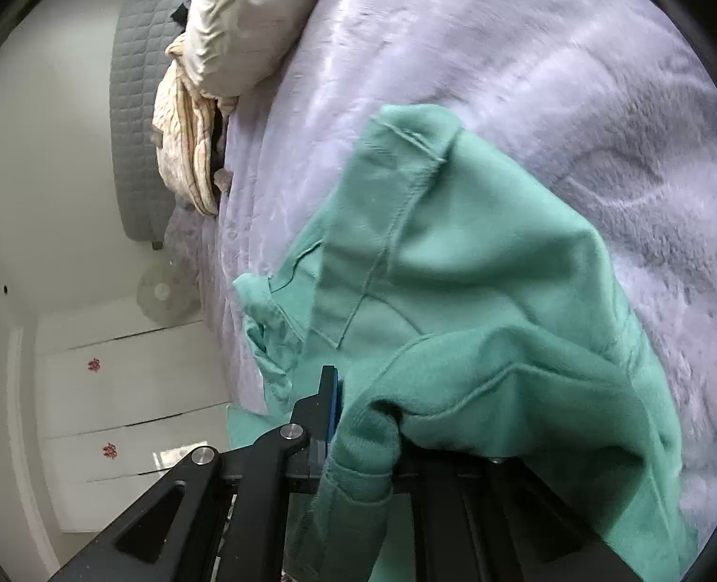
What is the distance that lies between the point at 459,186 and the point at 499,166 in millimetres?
15

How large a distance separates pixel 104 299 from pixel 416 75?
2559 millimetres

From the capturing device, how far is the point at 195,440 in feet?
4.933

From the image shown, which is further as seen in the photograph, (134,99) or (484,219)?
(134,99)

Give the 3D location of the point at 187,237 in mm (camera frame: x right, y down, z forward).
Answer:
(-812, -262, 1185)

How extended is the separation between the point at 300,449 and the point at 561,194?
0.357 ft

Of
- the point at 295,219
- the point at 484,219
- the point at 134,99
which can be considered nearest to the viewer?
the point at 484,219

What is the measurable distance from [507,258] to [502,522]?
0.230 feet

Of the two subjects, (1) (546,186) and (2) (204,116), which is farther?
(2) (204,116)

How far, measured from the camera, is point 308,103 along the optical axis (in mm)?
192

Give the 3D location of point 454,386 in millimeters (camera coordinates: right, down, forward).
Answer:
(22, 22, 61)

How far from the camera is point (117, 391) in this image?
1.380 m

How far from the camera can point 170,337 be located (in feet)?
6.149

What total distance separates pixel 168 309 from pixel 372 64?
7.507 feet

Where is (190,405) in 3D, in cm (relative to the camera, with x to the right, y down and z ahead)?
(-116.8, 79.6, 164.5)

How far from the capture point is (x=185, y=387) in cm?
170.3

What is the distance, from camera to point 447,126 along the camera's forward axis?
3.01 inches

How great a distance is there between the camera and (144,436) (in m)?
1.307

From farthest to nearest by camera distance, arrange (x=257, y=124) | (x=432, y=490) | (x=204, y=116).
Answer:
(x=204, y=116) → (x=257, y=124) → (x=432, y=490)

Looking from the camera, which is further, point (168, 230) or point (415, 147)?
point (168, 230)

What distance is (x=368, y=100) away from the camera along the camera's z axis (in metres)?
0.129

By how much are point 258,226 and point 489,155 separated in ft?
1.085

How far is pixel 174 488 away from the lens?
1.97 inches
